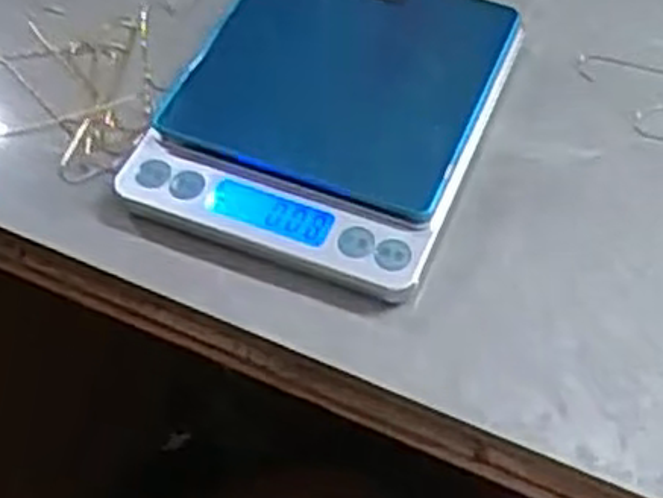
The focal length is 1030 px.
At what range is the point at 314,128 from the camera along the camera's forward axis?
36.3 centimetres

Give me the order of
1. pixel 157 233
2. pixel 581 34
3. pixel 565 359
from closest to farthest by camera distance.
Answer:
pixel 565 359, pixel 157 233, pixel 581 34

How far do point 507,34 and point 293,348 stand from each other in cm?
13.9

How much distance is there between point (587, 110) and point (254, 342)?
0.491 ft

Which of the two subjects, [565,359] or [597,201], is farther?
[597,201]

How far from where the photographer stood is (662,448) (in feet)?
0.993

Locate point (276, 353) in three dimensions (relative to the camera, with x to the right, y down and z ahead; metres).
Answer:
(-0.017, 0.032, 0.332)

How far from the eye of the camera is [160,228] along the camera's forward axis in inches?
13.76

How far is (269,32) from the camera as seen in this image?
390 millimetres

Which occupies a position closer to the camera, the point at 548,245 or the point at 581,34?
the point at 548,245

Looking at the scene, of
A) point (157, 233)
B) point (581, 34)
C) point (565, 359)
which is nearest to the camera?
point (565, 359)

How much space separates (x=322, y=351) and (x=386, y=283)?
2.9 centimetres

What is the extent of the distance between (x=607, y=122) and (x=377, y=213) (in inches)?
3.97

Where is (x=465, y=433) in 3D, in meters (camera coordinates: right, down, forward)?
(0.041, 0.055, 0.314)

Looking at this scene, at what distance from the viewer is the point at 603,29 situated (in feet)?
1.290

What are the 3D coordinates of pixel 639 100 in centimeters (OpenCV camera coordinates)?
(11.7, -5.6, 37.8)

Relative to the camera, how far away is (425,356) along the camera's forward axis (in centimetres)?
32.3

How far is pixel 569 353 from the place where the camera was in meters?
0.320

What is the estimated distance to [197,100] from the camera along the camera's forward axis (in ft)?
1.255

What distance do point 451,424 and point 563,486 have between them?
0.038 metres

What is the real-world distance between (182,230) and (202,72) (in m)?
0.072

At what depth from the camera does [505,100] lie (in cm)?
37.6

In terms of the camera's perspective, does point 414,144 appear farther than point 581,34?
No
